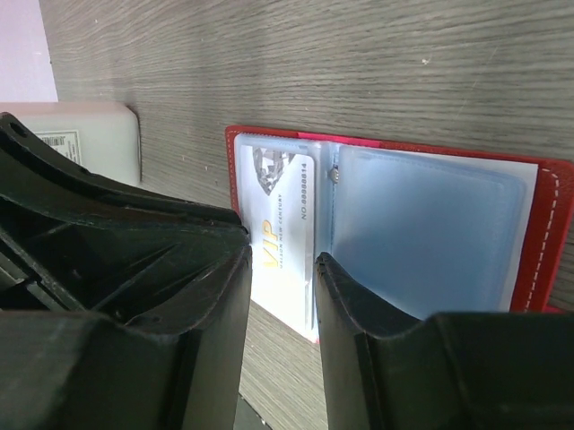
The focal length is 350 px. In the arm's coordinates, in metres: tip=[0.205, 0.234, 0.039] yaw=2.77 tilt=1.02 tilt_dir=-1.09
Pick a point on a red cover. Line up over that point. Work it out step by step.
Red cover: at (552, 203)
Where the gripper would land: (302, 250)
Gap right in the image: about 0.084 m
Gap up in the image: about 0.037 m
Image right, in the arm's axes = (cos(yaw), sin(yaw)) = (cos(2.77), sin(2.77)) = (-0.932, 0.363)
Image up, in the arm's axes = (-sin(yaw), cos(yaw)) = (-0.363, -0.932)
Move = gap right * image right + gap up * image up = 0.084 * (-0.932, 0.363) + 0.037 * (-0.363, -0.932) = (-0.092, -0.004) m
Goal = tip + move = (0.205, 0.234) + (-0.092, -0.004) = (0.113, 0.230) m
Length of the move = sqrt((-0.092)^2 + (-0.004)^2) = 0.092 m
Lined up to begin with (within 0.02 m)? 0.092 >= 0.02, so no
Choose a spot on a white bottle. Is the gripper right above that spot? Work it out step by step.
White bottle: at (96, 133)
Where the gripper would land: (302, 250)
Gap right in the image: about -0.225 m
Gap up in the image: about 0.043 m
Image right, in the arm's axes = (cos(yaw), sin(yaw)) = (cos(2.77), sin(2.77)) = (-0.932, 0.363)
Image up, in the arm's axes = (-sin(yaw), cos(yaw)) = (-0.363, -0.932)
Move = gap right * image right + gap up * image up = -0.225 * (-0.932, 0.363) + 0.043 * (-0.363, -0.932) = (0.194, -0.122) m
Goal = tip + move = (0.205, 0.234) + (0.194, -0.122) = (0.399, 0.112) m
Length of the move = sqrt(0.194^2 + (-0.122)^2) = 0.229 m
Lined up (within 0.02 m)? 0.229 >= 0.02, so no
